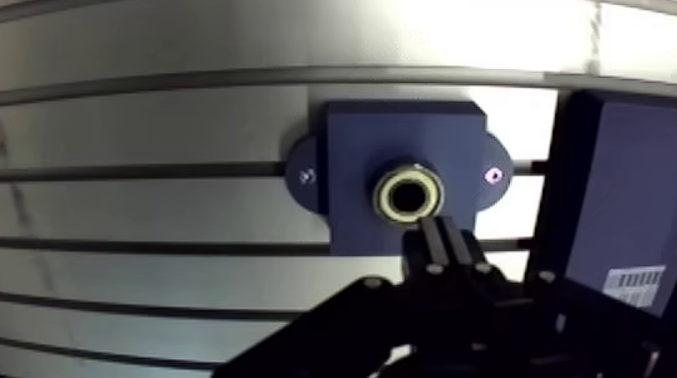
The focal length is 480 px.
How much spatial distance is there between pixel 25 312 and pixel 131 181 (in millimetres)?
163

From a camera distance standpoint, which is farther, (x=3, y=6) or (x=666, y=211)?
(x=666, y=211)

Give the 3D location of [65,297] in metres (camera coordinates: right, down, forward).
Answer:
(-0.192, 0.076, 0.295)

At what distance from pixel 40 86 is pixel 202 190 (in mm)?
117

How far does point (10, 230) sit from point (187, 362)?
15.8 centimetres

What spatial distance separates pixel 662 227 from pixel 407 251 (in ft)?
0.703

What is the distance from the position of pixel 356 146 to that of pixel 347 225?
41 millimetres

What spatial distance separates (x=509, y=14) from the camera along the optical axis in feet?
0.711

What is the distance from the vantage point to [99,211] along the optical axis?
0.265 meters

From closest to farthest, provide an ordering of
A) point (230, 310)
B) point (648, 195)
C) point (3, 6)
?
1. point (3, 6)
2. point (648, 195)
3. point (230, 310)

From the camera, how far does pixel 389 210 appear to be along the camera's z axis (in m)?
0.229

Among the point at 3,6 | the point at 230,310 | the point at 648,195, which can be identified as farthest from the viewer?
the point at 230,310

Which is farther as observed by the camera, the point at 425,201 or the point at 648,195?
the point at 648,195

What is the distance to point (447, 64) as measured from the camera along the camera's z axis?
0.747 ft

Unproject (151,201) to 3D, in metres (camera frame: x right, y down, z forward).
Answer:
(-0.107, 0.007, 0.262)

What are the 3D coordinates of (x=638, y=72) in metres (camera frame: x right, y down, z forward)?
(0.167, -0.066, 0.226)

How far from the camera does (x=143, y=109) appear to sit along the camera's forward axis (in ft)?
0.784

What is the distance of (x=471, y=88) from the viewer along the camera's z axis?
23.4cm

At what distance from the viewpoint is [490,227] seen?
267mm

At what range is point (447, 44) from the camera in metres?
0.224

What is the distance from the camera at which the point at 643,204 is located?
0.838ft

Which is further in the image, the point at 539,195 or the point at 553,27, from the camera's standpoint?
the point at 539,195

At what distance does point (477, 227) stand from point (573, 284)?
14.3cm
